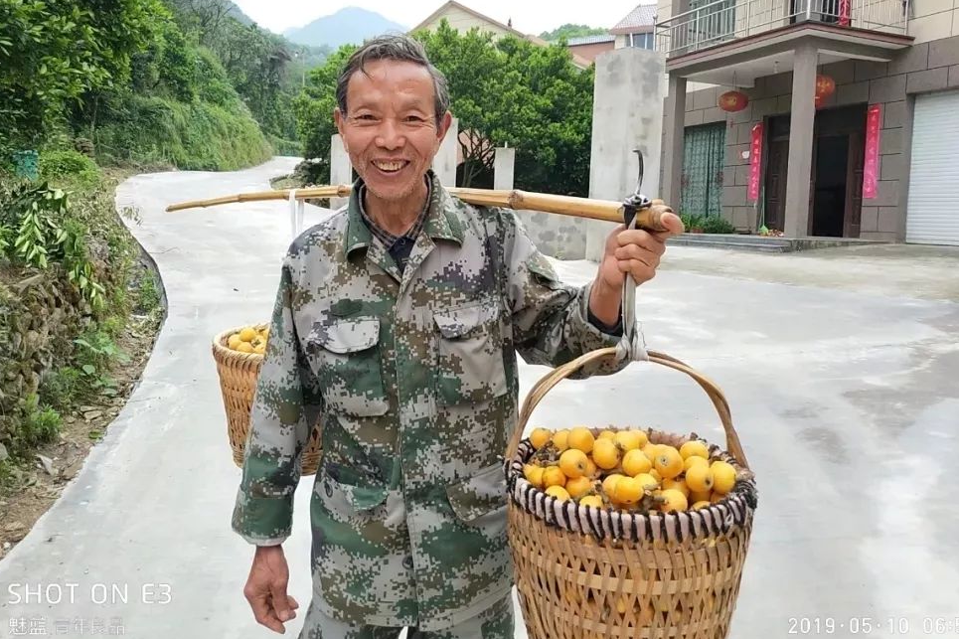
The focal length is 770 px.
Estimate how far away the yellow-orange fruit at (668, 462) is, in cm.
144.3
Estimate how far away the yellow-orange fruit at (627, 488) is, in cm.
134.4
